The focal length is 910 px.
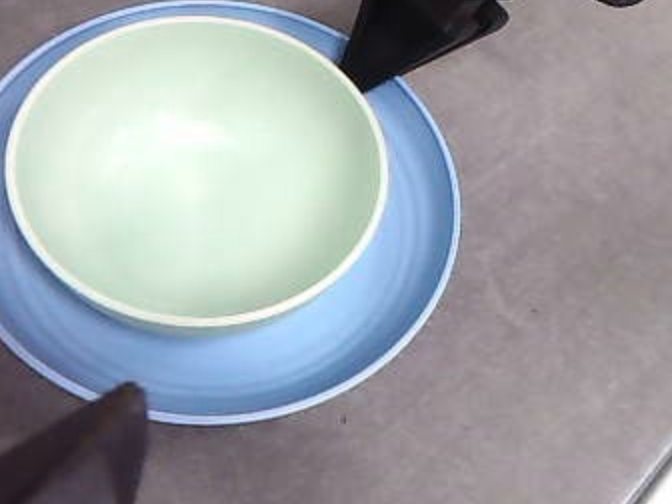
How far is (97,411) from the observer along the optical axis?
116mm

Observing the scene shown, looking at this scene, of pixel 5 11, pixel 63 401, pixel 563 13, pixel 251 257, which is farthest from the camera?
pixel 563 13

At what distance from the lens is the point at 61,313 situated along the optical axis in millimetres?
363

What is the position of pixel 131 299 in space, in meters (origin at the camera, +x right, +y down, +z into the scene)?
(-0.078, 0.018, 0.366)

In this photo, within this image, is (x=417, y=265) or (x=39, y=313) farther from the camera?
(x=417, y=265)

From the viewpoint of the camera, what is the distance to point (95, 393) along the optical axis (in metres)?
0.350

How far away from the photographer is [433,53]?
40.4 cm

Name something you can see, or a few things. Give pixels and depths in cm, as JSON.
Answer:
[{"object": "blue plate", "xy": [417, 229], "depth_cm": 40.3}, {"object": "green bowl", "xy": [195, 171], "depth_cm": 40.7}]

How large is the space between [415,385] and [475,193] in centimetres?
10.3

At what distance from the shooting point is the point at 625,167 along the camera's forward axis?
45.3 cm

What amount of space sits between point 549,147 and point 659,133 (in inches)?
2.66

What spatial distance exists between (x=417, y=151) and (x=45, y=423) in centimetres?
19.2

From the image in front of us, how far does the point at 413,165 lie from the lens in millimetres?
424

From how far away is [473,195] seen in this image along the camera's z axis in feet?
1.414

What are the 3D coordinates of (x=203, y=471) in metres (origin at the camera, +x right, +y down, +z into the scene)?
(-0.048, 0.081, 0.354)

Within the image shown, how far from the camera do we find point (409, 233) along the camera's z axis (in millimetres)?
401

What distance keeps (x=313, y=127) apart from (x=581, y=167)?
0.143m

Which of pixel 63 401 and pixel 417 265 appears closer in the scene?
pixel 63 401
